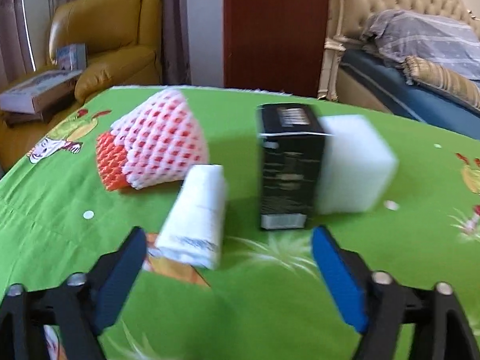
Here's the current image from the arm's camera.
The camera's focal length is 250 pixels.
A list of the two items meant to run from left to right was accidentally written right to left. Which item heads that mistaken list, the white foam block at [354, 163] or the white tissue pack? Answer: the white foam block
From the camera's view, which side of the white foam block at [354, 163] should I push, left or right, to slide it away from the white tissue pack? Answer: left
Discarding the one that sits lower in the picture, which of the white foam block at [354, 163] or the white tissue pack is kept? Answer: the white foam block
